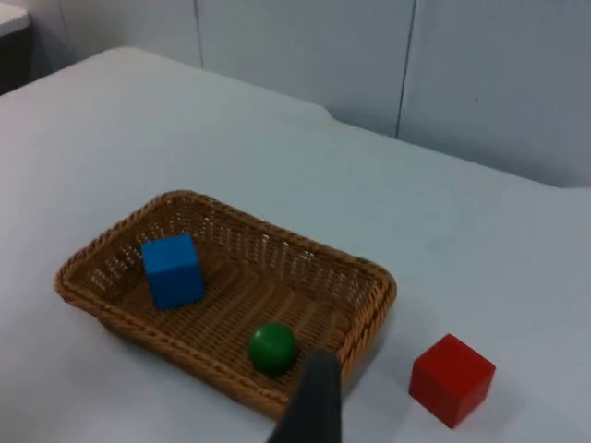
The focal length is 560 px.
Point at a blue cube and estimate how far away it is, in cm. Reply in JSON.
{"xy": [171, 262], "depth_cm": 54.8}
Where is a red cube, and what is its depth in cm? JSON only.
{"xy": [452, 376], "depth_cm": 46.6}
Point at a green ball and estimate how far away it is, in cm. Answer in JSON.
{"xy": [271, 346], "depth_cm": 49.8}
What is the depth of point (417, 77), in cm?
81.5
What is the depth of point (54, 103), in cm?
94.8
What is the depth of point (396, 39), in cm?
80.3
